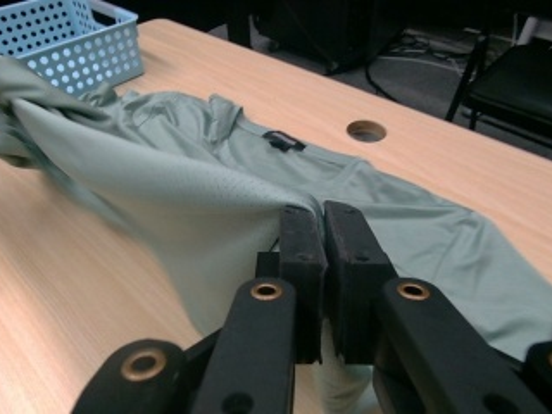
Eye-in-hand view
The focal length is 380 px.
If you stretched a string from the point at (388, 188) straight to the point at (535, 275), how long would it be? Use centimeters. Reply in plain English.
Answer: Somewhere around 14.8 cm.
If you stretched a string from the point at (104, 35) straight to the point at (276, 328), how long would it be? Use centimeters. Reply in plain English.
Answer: Somewhere around 57.0 cm.
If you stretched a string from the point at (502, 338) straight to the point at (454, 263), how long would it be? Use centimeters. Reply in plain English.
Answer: Somewhere around 7.1 cm.
